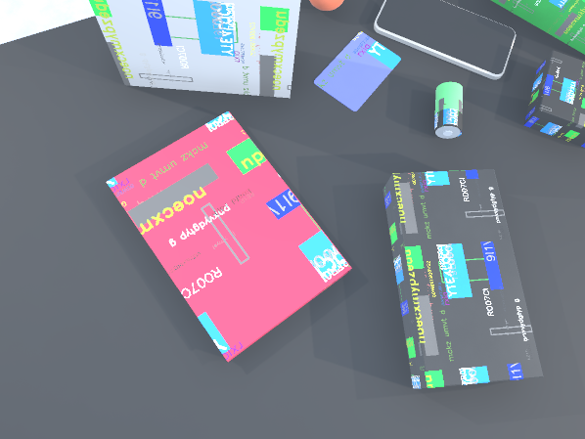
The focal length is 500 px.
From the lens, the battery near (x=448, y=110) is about 471 millimeters away.
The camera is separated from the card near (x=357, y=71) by 508 millimeters.
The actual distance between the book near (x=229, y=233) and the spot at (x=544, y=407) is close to 301 millimeters.
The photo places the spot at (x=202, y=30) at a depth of 405 millimeters.
